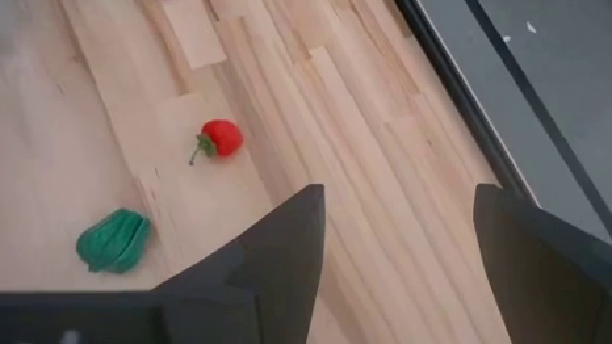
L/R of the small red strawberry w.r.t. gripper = left
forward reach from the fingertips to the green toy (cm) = 20.2
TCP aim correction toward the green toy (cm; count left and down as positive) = 22.7, 16.5
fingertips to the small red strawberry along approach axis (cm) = 30.0
